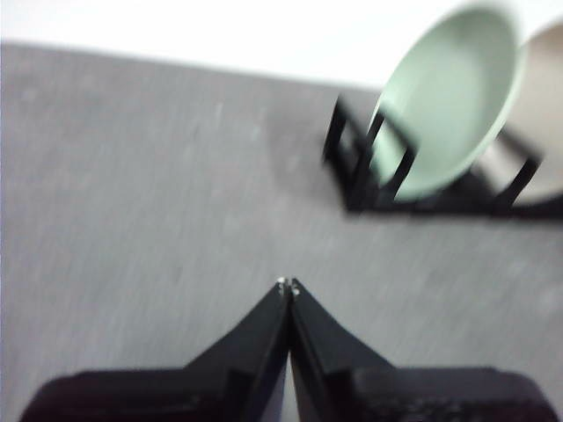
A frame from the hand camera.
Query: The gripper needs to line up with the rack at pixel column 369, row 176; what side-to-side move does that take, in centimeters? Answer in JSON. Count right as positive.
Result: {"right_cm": 8.3}
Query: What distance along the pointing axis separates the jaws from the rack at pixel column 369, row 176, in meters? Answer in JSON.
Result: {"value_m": 0.277}
